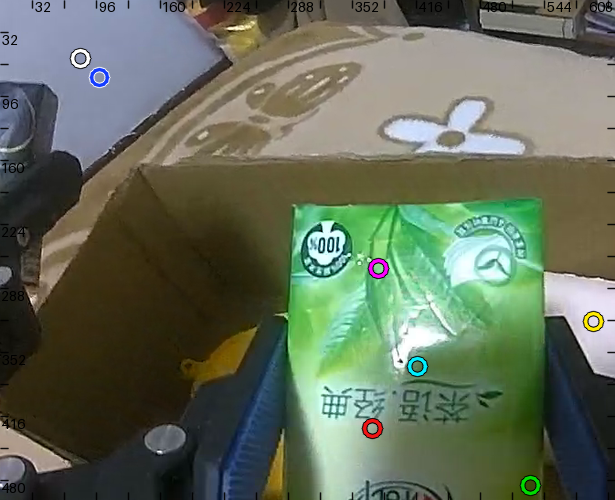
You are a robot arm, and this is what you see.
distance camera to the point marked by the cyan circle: 10 cm
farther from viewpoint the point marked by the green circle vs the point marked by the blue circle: the point marked by the blue circle
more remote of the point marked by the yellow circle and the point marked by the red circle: the point marked by the yellow circle
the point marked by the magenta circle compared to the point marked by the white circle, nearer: the point marked by the magenta circle
